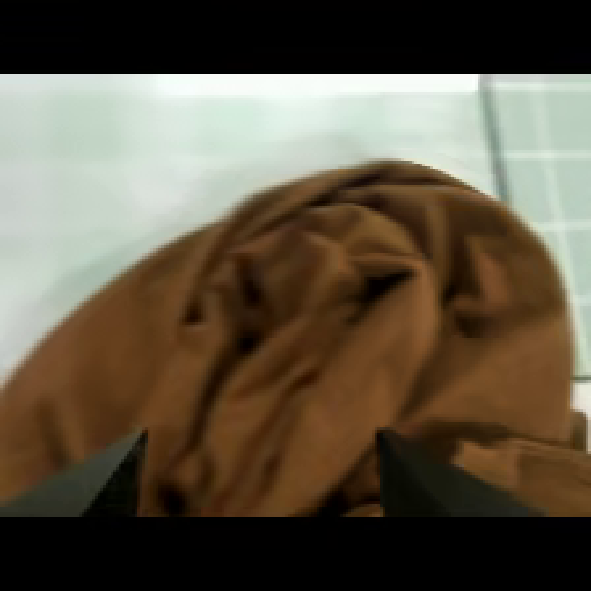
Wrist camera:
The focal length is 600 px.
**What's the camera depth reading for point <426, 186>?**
35.4 cm

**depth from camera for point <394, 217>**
34.4 cm

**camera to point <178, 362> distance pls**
30.2 cm

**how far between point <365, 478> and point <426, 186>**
17.3 cm

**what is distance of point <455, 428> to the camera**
31.2 cm

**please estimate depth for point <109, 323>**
30.6 cm

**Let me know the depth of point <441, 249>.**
34.2 cm

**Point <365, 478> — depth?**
30.3 cm

